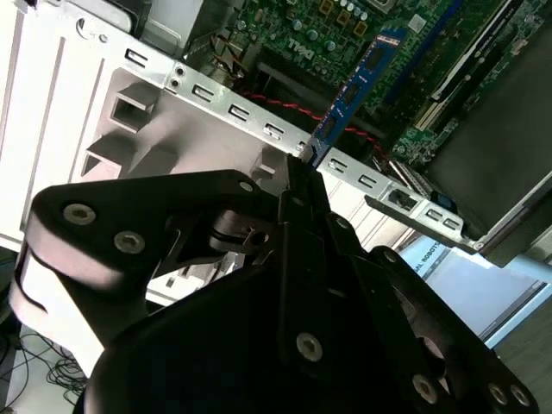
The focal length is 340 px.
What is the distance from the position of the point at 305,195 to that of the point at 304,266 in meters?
0.05

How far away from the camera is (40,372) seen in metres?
1.71

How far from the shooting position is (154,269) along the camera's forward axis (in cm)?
7.3

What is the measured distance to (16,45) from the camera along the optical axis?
32.4cm

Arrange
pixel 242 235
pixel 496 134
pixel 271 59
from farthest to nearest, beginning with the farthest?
pixel 496 134
pixel 271 59
pixel 242 235

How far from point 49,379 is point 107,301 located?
7.125ft

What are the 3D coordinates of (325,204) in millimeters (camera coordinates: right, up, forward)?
(21, 0, 140)

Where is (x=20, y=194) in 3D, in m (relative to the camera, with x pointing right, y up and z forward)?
(-0.308, 0.013, 0.408)

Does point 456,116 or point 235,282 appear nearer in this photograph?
point 235,282

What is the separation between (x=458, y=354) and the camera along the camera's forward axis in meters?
0.09

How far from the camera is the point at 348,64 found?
324 mm

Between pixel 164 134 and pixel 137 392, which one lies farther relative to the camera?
pixel 164 134

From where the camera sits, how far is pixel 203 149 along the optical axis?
1.230ft

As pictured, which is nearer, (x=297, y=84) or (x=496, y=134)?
(x=297, y=84)

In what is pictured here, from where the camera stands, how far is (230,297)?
0.07 metres

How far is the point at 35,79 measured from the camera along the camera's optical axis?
34.0 cm

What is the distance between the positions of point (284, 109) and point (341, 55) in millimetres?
157

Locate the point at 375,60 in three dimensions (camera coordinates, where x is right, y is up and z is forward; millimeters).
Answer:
(41, 58, 137)

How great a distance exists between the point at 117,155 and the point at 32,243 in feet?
1.01

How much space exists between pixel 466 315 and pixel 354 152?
0.39 meters

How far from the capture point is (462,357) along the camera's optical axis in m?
0.09

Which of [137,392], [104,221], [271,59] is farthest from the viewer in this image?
[271,59]

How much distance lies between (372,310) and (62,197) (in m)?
0.07
